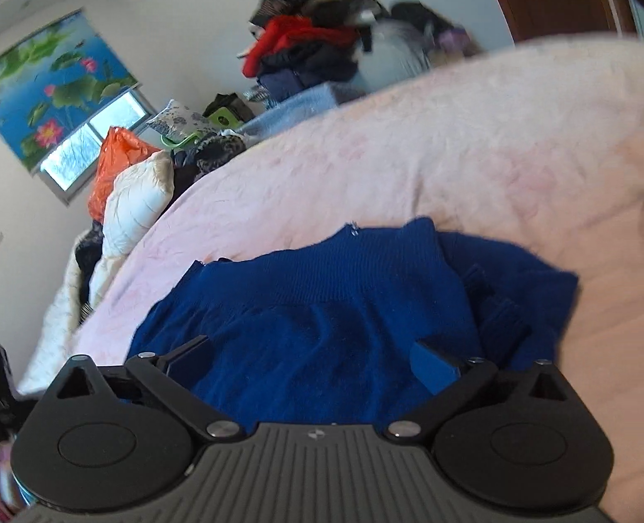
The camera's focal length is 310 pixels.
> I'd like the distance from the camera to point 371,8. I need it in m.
Roughly 1.405m from the viewpoint.
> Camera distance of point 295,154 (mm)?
Looks like 508mm.
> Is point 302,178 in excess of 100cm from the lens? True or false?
false
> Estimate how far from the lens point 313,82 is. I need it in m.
I'd say 1.418m.
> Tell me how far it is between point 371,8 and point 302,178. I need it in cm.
Best guess: 176.1cm.
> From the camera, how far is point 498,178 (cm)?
23.1cm.
